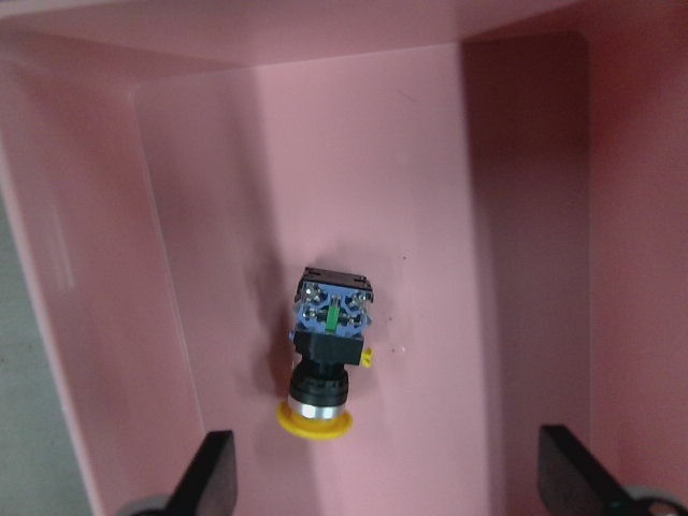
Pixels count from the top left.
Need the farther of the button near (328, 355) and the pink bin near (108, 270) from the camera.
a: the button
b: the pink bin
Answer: a
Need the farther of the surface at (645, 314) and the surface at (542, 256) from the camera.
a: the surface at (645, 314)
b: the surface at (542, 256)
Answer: b
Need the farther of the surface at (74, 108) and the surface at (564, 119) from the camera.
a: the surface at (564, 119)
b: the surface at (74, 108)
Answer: a
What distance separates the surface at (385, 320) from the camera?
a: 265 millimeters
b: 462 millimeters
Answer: a
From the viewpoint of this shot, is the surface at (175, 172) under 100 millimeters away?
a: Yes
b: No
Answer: b
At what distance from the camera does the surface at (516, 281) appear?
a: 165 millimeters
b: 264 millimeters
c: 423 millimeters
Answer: b
